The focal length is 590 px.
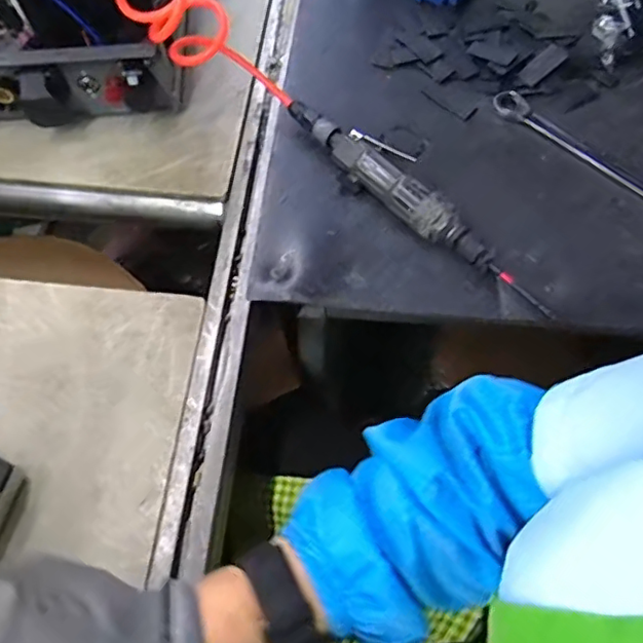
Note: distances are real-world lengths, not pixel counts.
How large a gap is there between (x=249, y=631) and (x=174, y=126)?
1.687 ft

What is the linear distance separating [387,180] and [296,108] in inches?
5.44

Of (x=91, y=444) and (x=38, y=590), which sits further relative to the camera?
(x=91, y=444)

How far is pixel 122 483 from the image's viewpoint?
0.484 m

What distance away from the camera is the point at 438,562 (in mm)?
345

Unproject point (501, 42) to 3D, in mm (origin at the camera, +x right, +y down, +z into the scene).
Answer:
(220, -341, 682)

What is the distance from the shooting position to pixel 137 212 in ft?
2.028

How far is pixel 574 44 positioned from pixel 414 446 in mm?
604

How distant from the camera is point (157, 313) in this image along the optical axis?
0.545m

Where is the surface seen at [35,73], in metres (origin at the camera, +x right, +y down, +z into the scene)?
(-0.281, -0.244, 0.558)

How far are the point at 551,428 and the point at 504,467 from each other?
36 millimetres

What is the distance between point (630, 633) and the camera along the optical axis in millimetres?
220

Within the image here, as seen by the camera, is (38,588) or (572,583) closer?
(572,583)

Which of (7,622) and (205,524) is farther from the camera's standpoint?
(205,524)

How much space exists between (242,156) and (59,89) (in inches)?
7.64

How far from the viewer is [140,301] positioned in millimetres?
549

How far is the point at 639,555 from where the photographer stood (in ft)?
0.738

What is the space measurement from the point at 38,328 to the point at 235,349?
0.582ft

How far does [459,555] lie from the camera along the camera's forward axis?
339 millimetres

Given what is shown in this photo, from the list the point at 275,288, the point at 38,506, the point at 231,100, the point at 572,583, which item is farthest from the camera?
the point at 231,100

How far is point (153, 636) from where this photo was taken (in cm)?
29.0

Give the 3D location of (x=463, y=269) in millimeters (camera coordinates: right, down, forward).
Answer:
(135, -51, 556)

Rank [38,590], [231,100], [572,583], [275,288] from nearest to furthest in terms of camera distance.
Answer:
[572,583] → [38,590] → [275,288] → [231,100]
